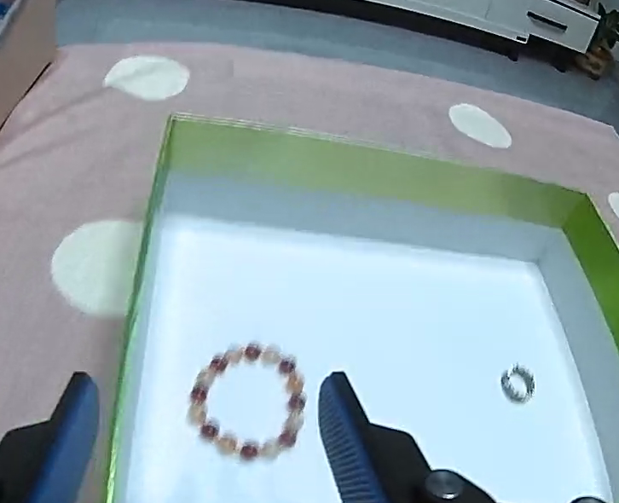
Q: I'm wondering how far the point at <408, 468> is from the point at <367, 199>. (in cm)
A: I'd say 22.7 cm.
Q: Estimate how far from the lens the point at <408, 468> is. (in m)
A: 0.088 m.
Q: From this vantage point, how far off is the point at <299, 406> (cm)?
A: It's 23.9 cm away.
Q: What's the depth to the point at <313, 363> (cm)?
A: The point at <313, 363> sits about 26.0 cm away.
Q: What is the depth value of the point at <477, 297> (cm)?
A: I'd estimate 32.6 cm.
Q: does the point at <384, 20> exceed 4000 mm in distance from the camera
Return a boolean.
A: False
